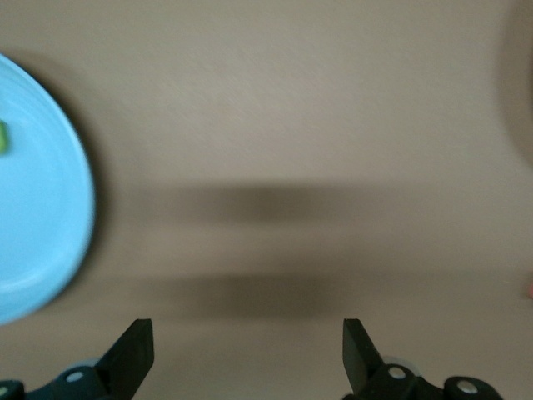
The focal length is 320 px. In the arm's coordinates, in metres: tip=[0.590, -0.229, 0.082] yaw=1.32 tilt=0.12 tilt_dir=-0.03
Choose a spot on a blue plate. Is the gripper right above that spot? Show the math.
Blue plate: pixel (47, 192)
Where the gripper would land: (252, 260)
Gap right in the image ≈ -0.146 m
Gap up in the image ≈ 0.060 m
Image right, in the arm's axes = (cos(yaw), sin(yaw)) = (cos(1.32), sin(1.32)) = (0.248, 0.969)
Image up, in the arm's axes = (-sin(yaw), cos(yaw)) = (-0.969, 0.248)
Move = gap right × image right + gap up × image up = -0.146 × (0.248, 0.969) + 0.060 × (-0.969, 0.248) = (-0.094, -0.127) m
Goal = tip + move = (0.590, -0.229) + (-0.094, -0.127) = (0.496, -0.356) m
Distance to move = √((-0.094)² + (-0.127)²) = 0.158 m
Lined up (within 0.02 m)? 0.158 ≥ 0.02, so no
